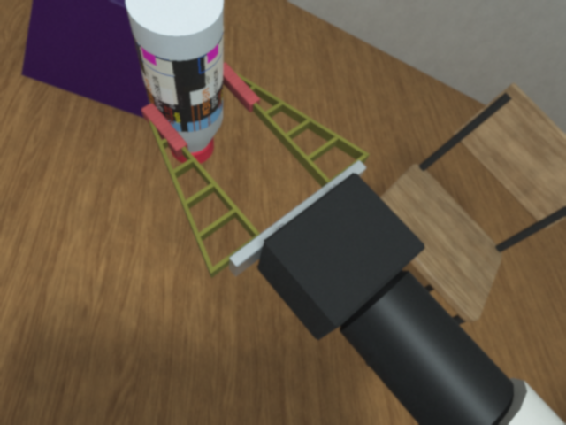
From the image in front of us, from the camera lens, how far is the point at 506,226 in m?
2.71

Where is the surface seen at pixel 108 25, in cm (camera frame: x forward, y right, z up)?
(134.7, -52.4, 56.1)

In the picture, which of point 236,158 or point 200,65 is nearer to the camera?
point 200,65

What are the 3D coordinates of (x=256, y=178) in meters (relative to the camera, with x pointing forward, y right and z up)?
(1.792, -0.104, 0.136)

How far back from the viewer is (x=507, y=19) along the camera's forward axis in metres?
3.07

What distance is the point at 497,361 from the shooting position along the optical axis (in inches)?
77.05

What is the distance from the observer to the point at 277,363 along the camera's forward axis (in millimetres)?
1387

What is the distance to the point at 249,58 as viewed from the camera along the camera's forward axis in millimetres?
2237

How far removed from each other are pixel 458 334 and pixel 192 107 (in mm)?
171

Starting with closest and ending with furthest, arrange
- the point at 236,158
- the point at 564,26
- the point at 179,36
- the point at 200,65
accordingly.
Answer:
the point at 179,36
the point at 200,65
the point at 236,158
the point at 564,26

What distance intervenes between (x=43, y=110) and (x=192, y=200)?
4.773 feet

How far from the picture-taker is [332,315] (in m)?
0.19

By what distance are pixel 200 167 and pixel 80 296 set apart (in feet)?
3.62

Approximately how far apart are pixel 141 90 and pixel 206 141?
54.91 inches

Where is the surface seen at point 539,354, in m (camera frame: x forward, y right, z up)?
(2.156, 1.234, -0.682)

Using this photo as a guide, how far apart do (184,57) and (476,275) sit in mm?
1365

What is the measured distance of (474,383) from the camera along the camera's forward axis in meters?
0.19

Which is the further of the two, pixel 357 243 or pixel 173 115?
pixel 173 115

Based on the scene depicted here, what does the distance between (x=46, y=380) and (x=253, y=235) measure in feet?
3.45

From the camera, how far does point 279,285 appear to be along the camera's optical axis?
225mm

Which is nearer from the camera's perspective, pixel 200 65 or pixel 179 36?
pixel 179 36

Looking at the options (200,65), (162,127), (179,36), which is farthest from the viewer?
(162,127)

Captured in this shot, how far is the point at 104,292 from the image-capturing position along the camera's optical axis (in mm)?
1228
